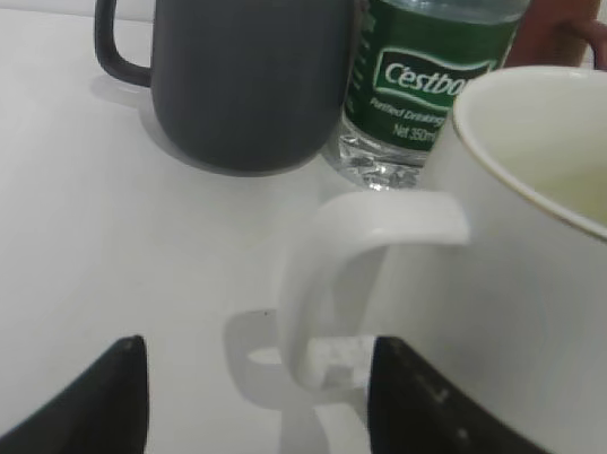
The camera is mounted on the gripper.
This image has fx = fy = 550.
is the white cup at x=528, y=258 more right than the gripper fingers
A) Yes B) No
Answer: A
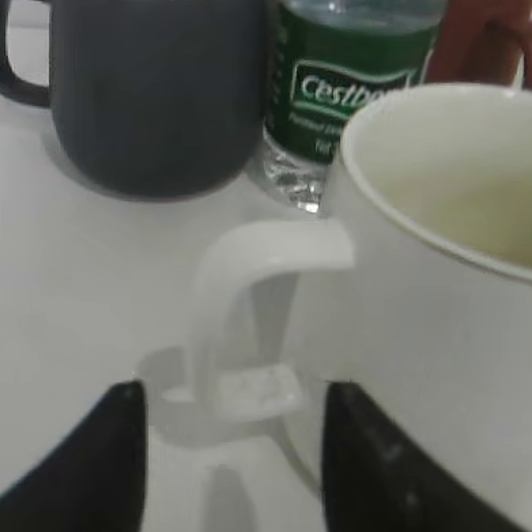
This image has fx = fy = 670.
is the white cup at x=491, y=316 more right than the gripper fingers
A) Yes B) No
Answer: A
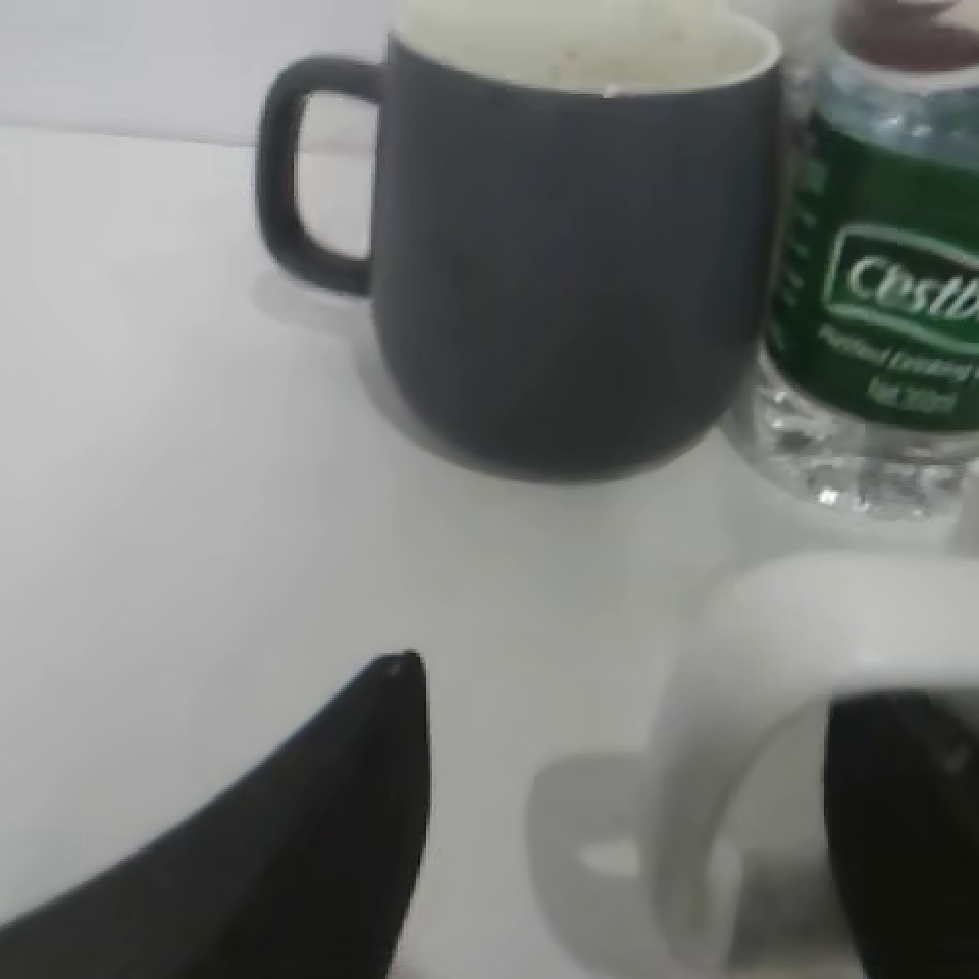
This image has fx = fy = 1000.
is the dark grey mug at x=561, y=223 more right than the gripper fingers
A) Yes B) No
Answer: B
